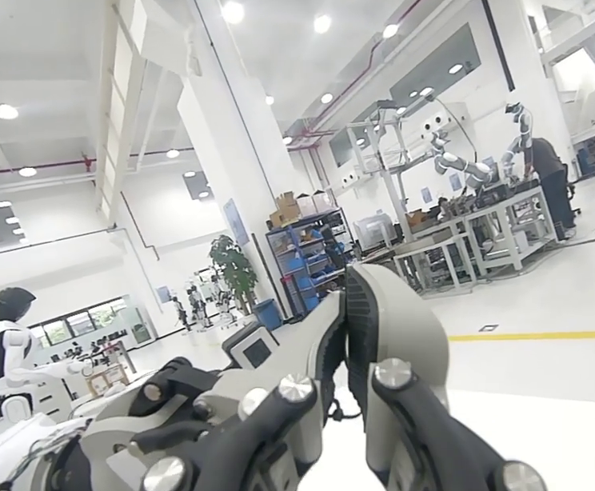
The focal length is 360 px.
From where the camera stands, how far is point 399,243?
4445 millimetres

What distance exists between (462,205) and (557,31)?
14.956 ft

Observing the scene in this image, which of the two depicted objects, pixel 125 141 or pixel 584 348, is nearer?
pixel 584 348

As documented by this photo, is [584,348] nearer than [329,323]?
No

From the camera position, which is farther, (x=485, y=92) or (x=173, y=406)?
(x=485, y=92)

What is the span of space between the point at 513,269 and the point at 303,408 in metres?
4.393

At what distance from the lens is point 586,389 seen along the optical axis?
140.4cm

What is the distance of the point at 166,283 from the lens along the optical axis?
7.693m

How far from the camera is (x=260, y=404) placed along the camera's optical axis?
0.292ft

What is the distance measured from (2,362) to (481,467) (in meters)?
3.772

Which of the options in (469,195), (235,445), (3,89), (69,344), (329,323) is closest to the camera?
(235,445)

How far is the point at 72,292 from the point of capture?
24.422ft

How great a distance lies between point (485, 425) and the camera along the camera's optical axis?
1.531 ft

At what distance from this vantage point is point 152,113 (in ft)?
21.302

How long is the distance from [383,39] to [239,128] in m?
3.746

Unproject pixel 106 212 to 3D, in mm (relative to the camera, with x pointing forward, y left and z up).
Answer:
(7948, 3783, 584)

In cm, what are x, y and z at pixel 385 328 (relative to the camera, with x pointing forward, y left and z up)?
(10.6, -2.8, -2.6)

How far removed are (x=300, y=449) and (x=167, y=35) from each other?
4747 mm

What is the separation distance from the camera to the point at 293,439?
0.086 m

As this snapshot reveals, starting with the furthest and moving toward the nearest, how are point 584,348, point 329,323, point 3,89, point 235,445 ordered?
point 3,89
point 584,348
point 329,323
point 235,445

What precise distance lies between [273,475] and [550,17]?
8326mm

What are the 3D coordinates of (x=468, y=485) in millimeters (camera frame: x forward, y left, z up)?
(63, -35, -49)

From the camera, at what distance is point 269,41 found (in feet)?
19.561
